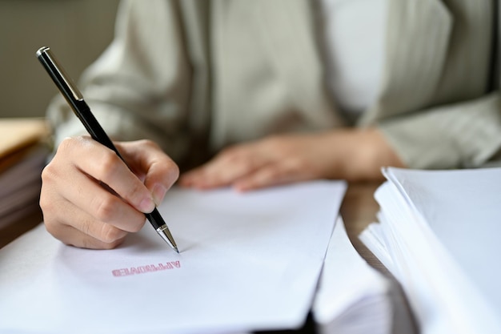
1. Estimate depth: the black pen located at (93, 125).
45.8 centimetres
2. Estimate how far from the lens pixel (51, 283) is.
42.9 centimetres
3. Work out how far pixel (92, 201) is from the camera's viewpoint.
44.4 centimetres
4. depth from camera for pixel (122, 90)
64.6 centimetres
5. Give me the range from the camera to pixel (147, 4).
66.1 centimetres
